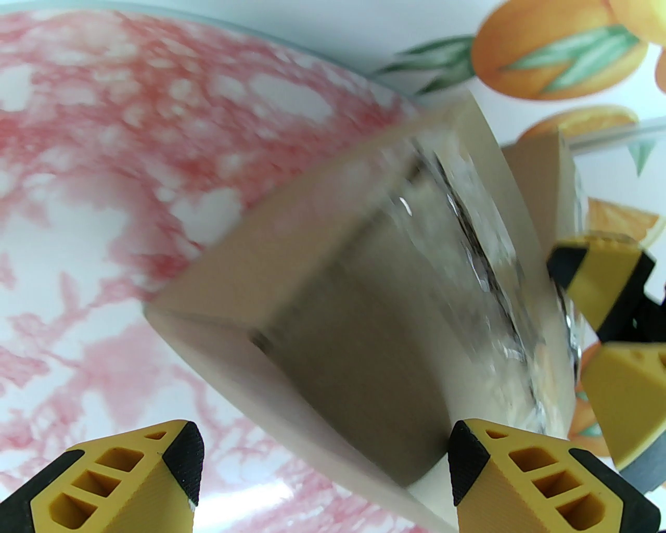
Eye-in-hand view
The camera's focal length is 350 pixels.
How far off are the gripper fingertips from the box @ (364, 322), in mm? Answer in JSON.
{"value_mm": 38}
